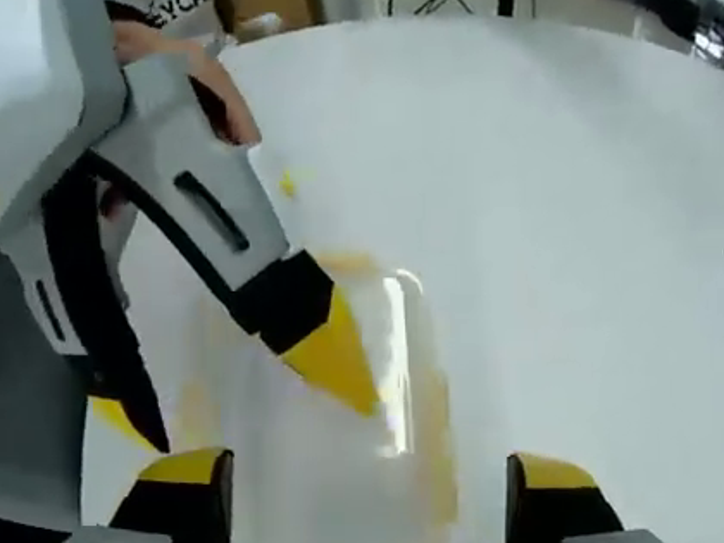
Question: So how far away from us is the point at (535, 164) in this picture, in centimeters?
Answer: 28.8 centimeters.

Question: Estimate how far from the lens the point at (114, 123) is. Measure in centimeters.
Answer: 6.6 centimeters.

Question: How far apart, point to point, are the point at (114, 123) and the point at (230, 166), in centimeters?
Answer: 3.2 centimeters.

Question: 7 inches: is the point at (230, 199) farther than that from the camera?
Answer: Nope.

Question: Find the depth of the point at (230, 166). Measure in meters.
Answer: 0.081 meters.

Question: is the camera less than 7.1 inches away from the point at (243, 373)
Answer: Nope.

